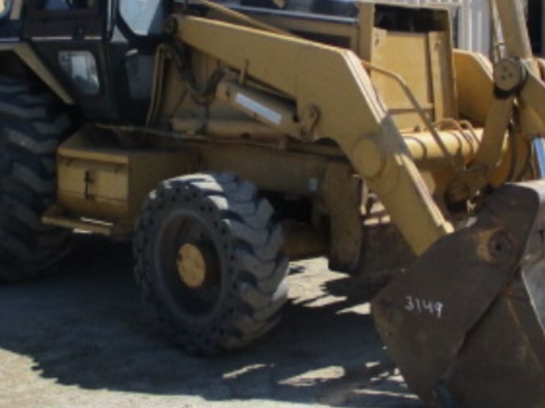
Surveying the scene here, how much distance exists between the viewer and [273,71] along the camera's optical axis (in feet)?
19.2

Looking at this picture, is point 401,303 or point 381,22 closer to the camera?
point 401,303

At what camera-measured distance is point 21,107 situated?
705 centimetres

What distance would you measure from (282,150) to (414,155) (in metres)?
0.79

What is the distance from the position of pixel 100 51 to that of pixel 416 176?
249 cm

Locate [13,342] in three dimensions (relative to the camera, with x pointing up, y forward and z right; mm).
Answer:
(-781, 6092, -1464)

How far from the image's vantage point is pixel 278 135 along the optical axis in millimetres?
6007

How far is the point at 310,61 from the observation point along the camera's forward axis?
221 inches

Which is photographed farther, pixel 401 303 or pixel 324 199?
pixel 324 199

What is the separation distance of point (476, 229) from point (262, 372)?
1.69m

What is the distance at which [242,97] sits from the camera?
19.8 feet

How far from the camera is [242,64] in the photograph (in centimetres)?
604

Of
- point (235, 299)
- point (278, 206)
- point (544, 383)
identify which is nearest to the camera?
point (544, 383)

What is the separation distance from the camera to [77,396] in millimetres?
5183

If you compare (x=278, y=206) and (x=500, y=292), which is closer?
(x=500, y=292)

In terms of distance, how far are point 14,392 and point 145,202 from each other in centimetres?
125

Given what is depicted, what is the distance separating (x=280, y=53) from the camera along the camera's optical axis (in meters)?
5.80

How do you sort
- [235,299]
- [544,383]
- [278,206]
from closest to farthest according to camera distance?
[544,383]
[235,299]
[278,206]

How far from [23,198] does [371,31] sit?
8.42ft

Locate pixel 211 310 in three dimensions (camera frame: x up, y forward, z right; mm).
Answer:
(-553, 5623, -318)

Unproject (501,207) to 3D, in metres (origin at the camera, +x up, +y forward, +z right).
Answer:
(-0.01, 4.21, 0.90)

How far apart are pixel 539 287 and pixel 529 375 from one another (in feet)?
2.42

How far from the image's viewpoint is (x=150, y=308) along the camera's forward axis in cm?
589
